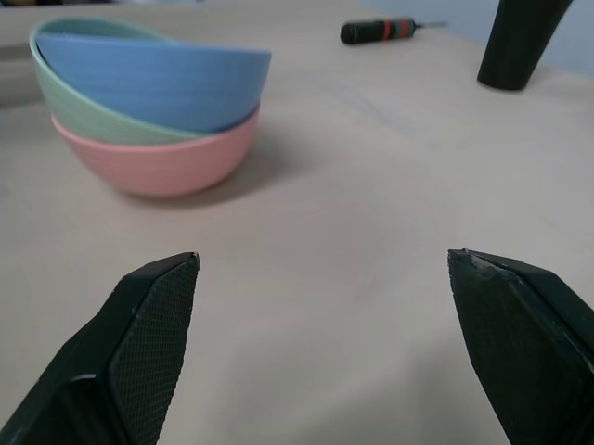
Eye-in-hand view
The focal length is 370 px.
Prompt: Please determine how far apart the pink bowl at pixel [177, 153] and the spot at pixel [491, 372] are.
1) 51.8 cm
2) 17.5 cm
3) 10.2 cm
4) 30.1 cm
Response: 2

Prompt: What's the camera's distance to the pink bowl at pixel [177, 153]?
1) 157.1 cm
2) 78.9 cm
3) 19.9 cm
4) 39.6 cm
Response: 3

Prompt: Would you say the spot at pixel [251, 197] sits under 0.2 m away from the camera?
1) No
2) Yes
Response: 1

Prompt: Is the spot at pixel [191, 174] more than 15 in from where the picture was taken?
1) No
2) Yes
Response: 1

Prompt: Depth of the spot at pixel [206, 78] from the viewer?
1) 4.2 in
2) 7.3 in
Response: 2

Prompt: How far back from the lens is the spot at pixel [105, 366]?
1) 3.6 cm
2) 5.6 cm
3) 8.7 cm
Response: 2

